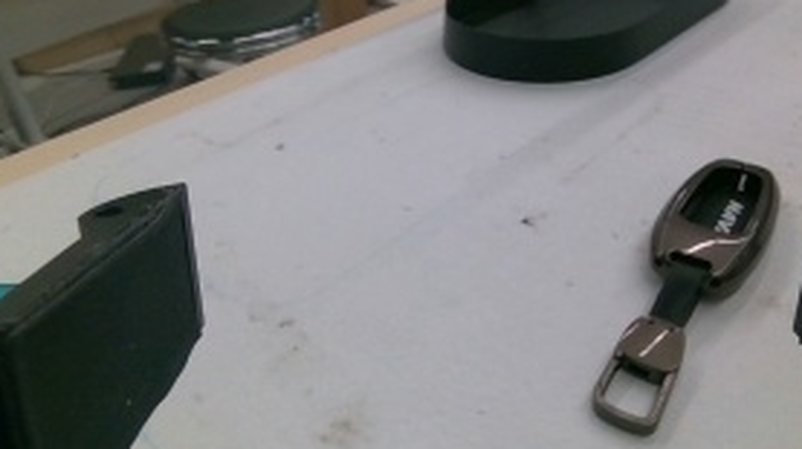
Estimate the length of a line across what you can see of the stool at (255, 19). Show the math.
True span: about 29.1 cm
Edge pixels: (171, 48), (314, 0)
Span in the image = sqrt((314 - 171)^2 + (48 - 0)^2) = 151 px
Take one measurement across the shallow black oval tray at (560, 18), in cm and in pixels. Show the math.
True span: about 20.8 cm
Edge pixels: (447, 10), (713, 10)
Span in the image = 713 - 447 = 266 px
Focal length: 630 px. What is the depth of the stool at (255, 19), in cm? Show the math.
Distance = focal length * true span / span in the image = 630 * 29.1 / 151 = 121.4 cm
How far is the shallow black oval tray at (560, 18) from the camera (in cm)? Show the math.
Distance = focal length * true span / span in the image = 630 * 20.8 / 266 = 49.3 cm
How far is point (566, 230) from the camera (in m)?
0.282
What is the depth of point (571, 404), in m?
0.206
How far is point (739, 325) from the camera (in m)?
0.229
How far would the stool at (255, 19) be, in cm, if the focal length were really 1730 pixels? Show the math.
Distance = focal length * true span / span in the image = 1730 * 29.1 / 151 = 333.4 cm
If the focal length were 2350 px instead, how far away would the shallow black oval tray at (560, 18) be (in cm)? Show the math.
Distance = focal length * true span / span in the image = 2350 * 20.8 / 266 = 183.8 cm
